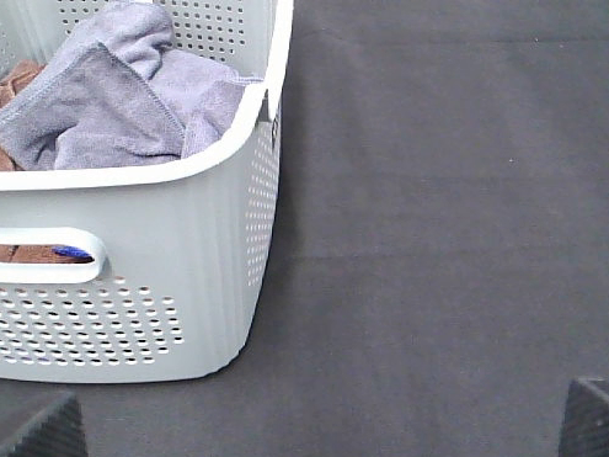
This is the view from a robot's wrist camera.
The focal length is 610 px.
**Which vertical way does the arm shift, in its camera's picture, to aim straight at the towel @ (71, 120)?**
Up

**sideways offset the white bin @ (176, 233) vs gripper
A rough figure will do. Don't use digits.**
Left by six centimetres

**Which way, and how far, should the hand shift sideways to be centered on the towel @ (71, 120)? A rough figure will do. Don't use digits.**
Left by eighteen centimetres

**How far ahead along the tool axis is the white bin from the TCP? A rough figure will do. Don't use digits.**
Seventeen centimetres

